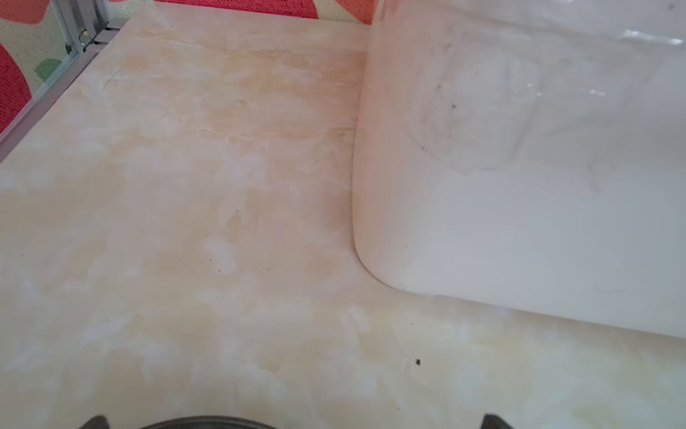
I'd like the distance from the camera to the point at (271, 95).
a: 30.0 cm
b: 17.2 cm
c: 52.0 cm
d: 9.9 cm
a
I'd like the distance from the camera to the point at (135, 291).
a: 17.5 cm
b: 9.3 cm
a
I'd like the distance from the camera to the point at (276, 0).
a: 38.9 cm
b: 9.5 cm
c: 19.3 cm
a
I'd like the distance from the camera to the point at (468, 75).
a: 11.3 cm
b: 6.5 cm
a
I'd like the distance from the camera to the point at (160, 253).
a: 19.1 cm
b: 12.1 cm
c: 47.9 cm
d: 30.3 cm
a
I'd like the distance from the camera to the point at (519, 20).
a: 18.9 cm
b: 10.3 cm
b
